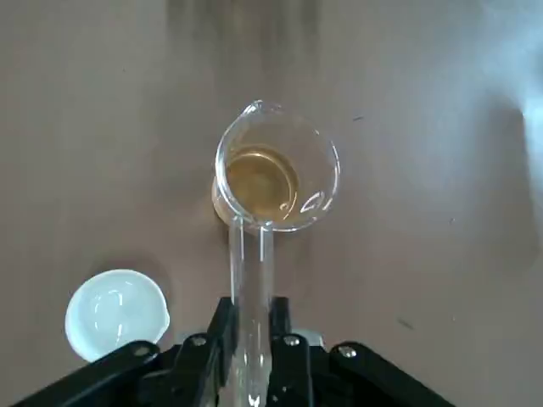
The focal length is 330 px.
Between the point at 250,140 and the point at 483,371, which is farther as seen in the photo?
the point at 483,371

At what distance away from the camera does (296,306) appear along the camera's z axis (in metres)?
0.291

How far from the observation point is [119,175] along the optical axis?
0.267 m

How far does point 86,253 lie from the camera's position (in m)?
0.253

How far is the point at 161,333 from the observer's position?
0.238 meters

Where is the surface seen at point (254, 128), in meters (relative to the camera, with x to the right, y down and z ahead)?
(-0.013, -0.056, 0.230)

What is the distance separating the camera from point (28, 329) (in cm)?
23.7

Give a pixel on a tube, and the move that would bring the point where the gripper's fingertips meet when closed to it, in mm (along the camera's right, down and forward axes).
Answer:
(252, 275), offset (-8, 1, 98)

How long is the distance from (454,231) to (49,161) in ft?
1.256

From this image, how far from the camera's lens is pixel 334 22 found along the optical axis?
34.2 centimetres

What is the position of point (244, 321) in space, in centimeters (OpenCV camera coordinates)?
(-1.3, 5.3, 15.2)

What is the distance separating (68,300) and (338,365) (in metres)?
0.229

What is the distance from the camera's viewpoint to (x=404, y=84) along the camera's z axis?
355 mm

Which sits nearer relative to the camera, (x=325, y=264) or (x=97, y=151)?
(x=97, y=151)

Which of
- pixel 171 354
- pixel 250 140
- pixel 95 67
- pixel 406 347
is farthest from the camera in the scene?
pixel 406 347

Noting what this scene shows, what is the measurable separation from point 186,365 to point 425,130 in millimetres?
348

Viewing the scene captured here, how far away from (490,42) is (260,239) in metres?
0.404

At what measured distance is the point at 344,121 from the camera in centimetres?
32.9
